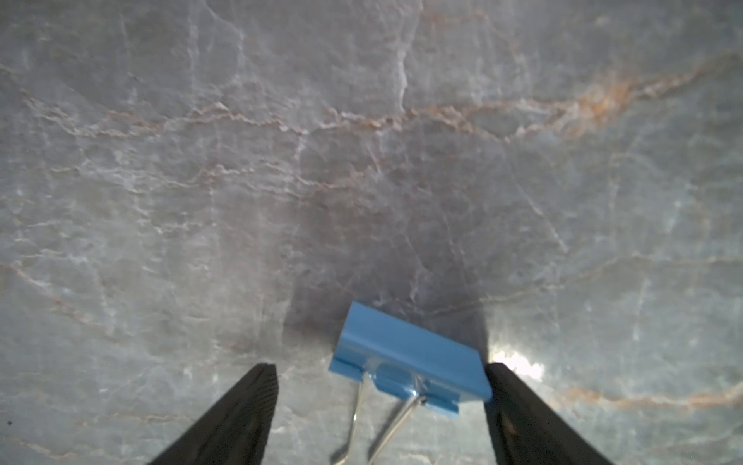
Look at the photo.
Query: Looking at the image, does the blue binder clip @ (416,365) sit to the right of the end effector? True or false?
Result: True
